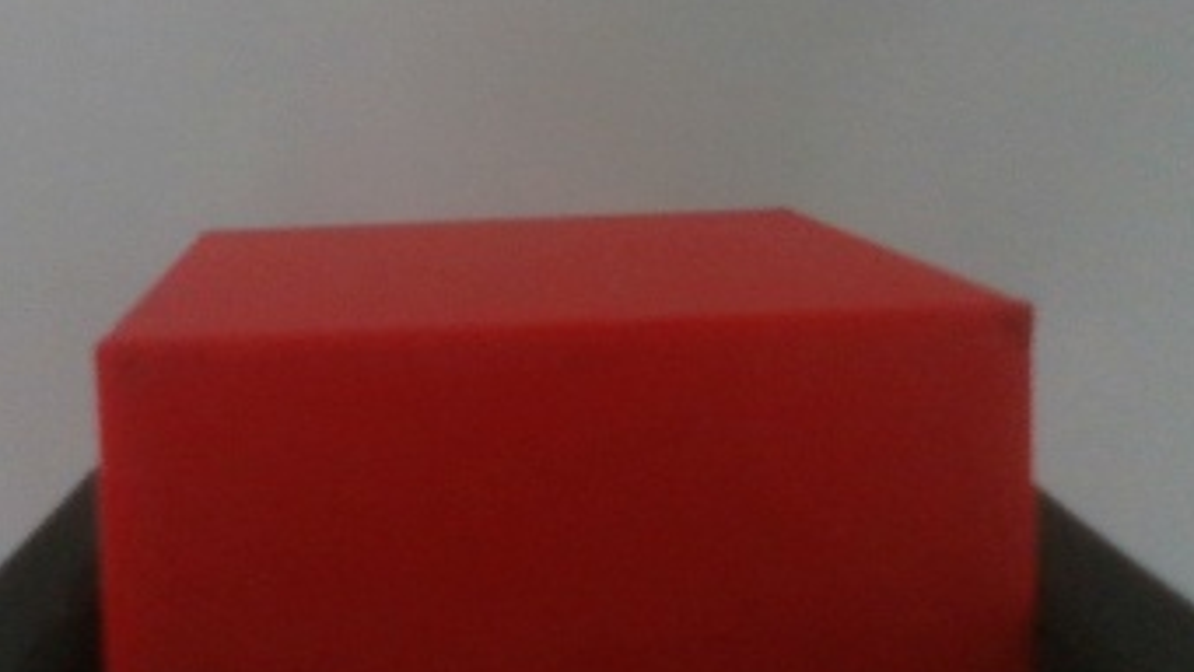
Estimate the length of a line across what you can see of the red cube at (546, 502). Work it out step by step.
Actual span ≈ 5.6 cm
Edge pixels: (99, 502), (1034, 502)
Apparent span = 1034 - 99 = 935 px
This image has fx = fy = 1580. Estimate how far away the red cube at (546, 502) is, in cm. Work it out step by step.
Depth = focal length · actual span / apparent span = 1580 · 5.6 / 935 = 9.5 cm
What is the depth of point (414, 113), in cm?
17.4
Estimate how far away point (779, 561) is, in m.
0.095
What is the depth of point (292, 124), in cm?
17.3
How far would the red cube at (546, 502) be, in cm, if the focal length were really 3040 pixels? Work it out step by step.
Depth = focal length · actual span / apparent span = 3040 · 5.6 / 935 = 18.2 cm
